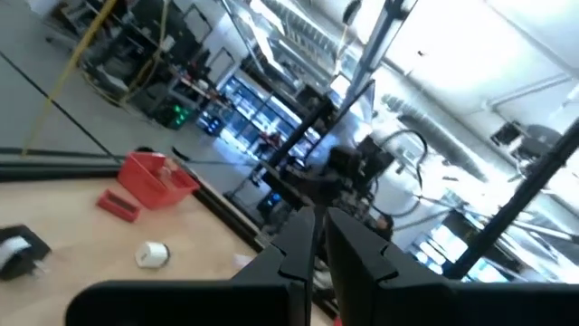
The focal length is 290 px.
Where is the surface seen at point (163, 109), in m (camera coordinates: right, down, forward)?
(-1.916, -0.856, 4.356)

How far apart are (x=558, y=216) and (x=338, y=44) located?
3.487m

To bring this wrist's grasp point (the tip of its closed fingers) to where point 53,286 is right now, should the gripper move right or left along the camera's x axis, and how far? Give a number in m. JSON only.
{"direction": "left", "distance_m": 0.247}

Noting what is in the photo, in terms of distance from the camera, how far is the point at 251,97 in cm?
474.9

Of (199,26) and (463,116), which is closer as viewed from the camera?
(463,116)

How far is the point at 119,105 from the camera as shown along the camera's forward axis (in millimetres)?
3873

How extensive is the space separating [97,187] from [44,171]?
8.9 cm

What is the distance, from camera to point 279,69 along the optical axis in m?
4.803

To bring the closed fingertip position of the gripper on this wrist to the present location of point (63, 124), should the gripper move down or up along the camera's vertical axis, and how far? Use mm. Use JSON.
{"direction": "up", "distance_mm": 384}

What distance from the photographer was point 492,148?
3793mm

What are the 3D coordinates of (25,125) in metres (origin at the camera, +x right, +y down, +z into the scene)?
(-1.910, -0.296, 2.084)

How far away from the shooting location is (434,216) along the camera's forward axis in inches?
163.77

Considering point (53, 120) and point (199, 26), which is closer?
point (53, 120)

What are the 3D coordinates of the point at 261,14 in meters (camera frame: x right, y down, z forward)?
(-0.500, -2.475, 4.738)

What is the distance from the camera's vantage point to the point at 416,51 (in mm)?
3440

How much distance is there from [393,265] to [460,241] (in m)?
4.802

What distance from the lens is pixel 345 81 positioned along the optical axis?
188.64 inches

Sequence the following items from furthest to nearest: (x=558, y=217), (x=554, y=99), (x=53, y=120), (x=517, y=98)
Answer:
1. (x=558, y=217)
2. (x=517, y=98)
3. (x=554, y=99)
4. (x=53, y=120)

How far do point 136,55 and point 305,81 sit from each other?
8.233 feet

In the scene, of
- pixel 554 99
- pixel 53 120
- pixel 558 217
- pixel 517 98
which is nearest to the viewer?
pixel 53 120

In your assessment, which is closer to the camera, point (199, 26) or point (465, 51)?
point (465, 51)

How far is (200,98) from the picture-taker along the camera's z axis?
15.161 feet

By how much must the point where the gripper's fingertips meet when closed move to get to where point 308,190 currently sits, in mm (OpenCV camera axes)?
(16, 20, 371)

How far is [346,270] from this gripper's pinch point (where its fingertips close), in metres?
0.031

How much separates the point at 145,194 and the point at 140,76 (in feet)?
13.822

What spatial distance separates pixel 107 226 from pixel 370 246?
455 millimetres

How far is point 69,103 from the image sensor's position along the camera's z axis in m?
2.866
